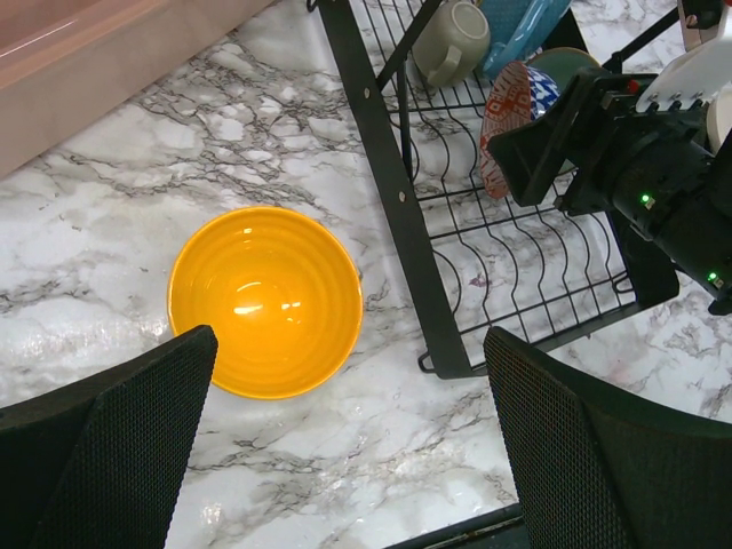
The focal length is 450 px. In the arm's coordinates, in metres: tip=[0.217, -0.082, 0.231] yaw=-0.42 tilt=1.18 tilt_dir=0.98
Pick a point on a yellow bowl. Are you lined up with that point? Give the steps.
Yellow bowl: pixel (265, 300)
Where the gripper would land if it went straight down: (269, 370)
Offset right in the picture ≈ -0.002 m
Offset up in the picture ≈ 0.053 m
Picture right, in the arm's axes = (cos(yaw), sin(yaw)) = (cos(-0.42), sin(-0.42)) = (0.913, -0.408)
Picture up, in the arm's axes = (-sin(yaw), cos(yaw)) = (0.408, 0.913)
Move = offset right × picture right + offset up × picture up = -0.002 × (0.913, -0.408) + 0.053 × (0.408, 0.913) = (0.020, 0.049) m
New position = tip + move = (0.217, -0.082) + (0.020, 0.049) = (0.237, -0.033) m
Length of the move = √(0.020² + 0.049²) = 0.053 m
Lined up (within 0.02 m)? 0.053 ≥ 0.02, so no
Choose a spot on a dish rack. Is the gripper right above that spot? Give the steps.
Dish rack: pixel (390, 195)
Where the gripper would land if it went straight down: (269, 370)
Offset right in the picture ≈ 0.094 m
Offset up in the picture ≈ 0.147 m
Picture right, in the arm's axes = (cos(yaw), sin(yaw)) = (cos(-0.42), sin(-0.42)) = (0.913, -0.408)
Picture up, in the arm's axes = (-sin(yaw), cos(yaw)) = (0.408, 0.913)
Move = offset right × picture right + offset up × picture up = 0.094 × (0.913, -0.408) + 0.147 × (0.408, 0.913) = (0.146, 0.096) m
New position = tip + move = (0.217, -0.082) + (0.146, 0.096) = (0.363, 0.014) m
Length of the move = √(0.146² + 0.096²) = 0.175 m
Lined up (within 0.02 m)? 0.175 ≥ 0.02, so no
